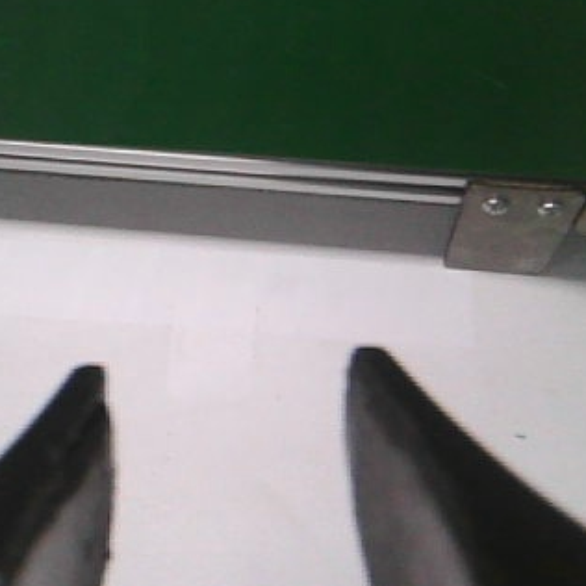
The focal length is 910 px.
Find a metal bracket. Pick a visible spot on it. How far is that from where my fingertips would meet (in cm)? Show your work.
Where the fingertips would meet: pixel (243, 427), depth ≈ 11.7 cm
Metal bracket: pixel (512, 225), depth ≈ 28.8 cm
Forward = object depth − fingertip depth = 28.8 − 11.7 = 17.1 cm
Right of the fingertips ≈ 8.9 cm
Down from the fingertips ≈ -1.7 cm
Total distance = √(forward² + right² + down²) = √(17.1² + 8.9² + (-1.7)²) = 19.4 cm
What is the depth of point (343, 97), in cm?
28.1
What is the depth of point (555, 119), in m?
0.272
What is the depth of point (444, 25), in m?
0.289
